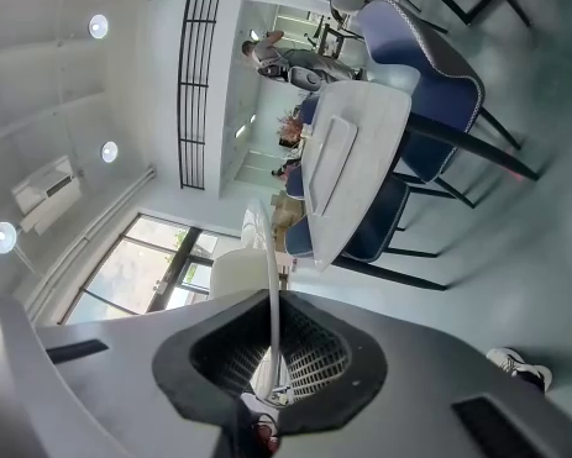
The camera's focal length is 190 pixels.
Q1. Estimate the distance between the camera and the surface at (423, 291). (Unit: feet)
A1. 3.3

Q2. What's the spatial distance between the surface at (177, 190) and the surface at (423, 291)? (Unit: feet)
A2. 20.0

Q3. what is distance of the surface at (328, 211) to the camera
(Unit: feet)
A3. 2.3

Q4. Estimate how far the surface at (225, 173) lies from the surface at (136, 182) in the physical scene. (Unit: feet)
A4. 9.0

Q5. Does the surface at (177, 190) appear deeper in the image than the surface at (166, 143)?
A5. yes

Q6. The surface at (281, 252) is how far from the camera? (Unit: feet)
A6. 12.9

Q7. If you measured straight from the surface at (328, 211) to the surface at (281, 252) with a ruler, what would you get? (Unit: feet)
A7. 10.8

